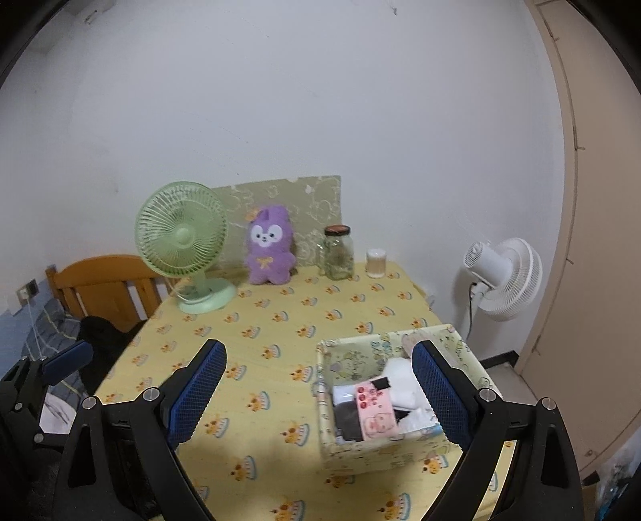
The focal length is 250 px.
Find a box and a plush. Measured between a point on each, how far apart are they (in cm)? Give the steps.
Box: pixel (360, 451), depth ≈ 17.2 cm
Plush: pixel (269, 247), depth ≈ 65.8 cm
Difference across the image ≈ 28.2 cm
Depth difference = 65.8 - 17.2 = 48.6 cm
Total distance = √(difference across the image² + depth difference²) = √(28.2² + 48.6²) = 56.2 cm
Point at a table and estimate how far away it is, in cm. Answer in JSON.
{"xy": [272, 337], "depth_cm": 47.8}
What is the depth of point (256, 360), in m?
0.42
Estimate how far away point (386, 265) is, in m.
0.76
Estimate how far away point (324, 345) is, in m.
0.31
